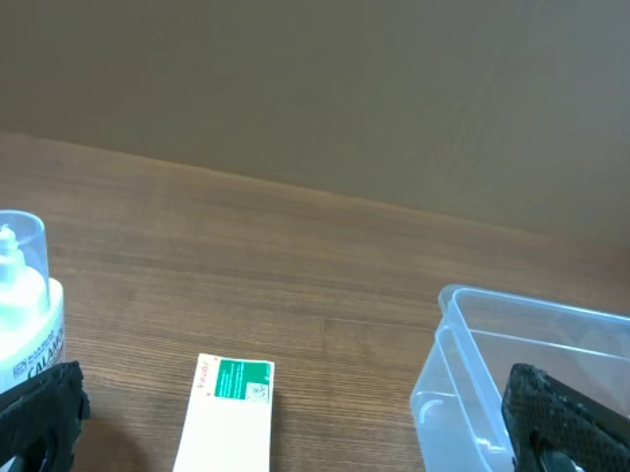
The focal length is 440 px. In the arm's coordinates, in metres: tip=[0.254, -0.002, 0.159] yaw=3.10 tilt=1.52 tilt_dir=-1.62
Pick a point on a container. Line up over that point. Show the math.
Container: at (617, 357)
Spot straight below the gripper: below the image
Offset right in the image ≈ 0.265 m
Offset up in the image ≈ 0.167 m
Image right, in the arm's axes = (cos(yaw), sin(yaw)) = (cos(3.10), sin(3.10)) = (-0.999, 0.042)
Image up, in the arm's axes = (-sin(yaw), cos(yaw)) = (-0.042, -0.999)
Move = offset right * image right + offset up * image up = 0.265 * (-0.999, 0.042) + 0.167 * (-0.042, -0.999) = (-0.272, -0.156) m
New position = tip + move = (0.254, -0.002) + (-0.272, -0.156) = (-0.018, -0.158) m
Distance to move = sqrt((-0.272)^2 + (-0.156)^2) = 0.314 m
Lined up already (within 0.02 m)? 0.314 >= 0.02, so no
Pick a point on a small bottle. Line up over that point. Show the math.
Small bottle: at (7, 346)
Spot straight below the gripper: below the image
Offset right in the image ≈ -0.107 m
Offset up in the image ≈ 0.070 m
Image right, in the arm's axes = (cos(yaw), sin(yaw)) = (cos(3.10), sin(3.10)) = (-0.999, 0.042)
Image up, in the arm's axes = (-sin(yaw), cos(yaw)) = (-0.042, -0.999)
Move = offset right * image right + offset up * image up = -0.107 * (-0.999, 0.042) + 0.070 * (-0.042, -0.999) = (0.104, -0.074) m
New position = tip + move = (0.254, -0.002) + (0.104, -0.074) = (0.358, -0.076) m
Distance to move = sqrt(0.104^2 + (-0.074)^2) = 0.128 m
Lined up already (within 0.02 m)? 0.128 >= 0.02, so no
